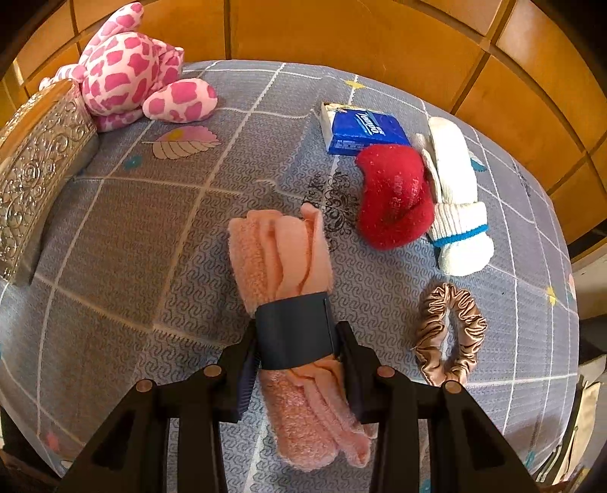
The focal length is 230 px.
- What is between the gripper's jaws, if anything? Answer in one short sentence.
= A rolled peach cloth with a dark band around it is between the jaws.
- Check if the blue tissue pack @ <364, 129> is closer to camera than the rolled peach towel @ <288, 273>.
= nope
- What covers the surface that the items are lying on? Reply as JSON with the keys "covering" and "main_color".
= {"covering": "patterned fabric", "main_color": "grey-blue"}
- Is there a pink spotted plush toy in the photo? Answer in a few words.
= Yes, there is.
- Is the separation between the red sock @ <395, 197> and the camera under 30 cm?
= yep
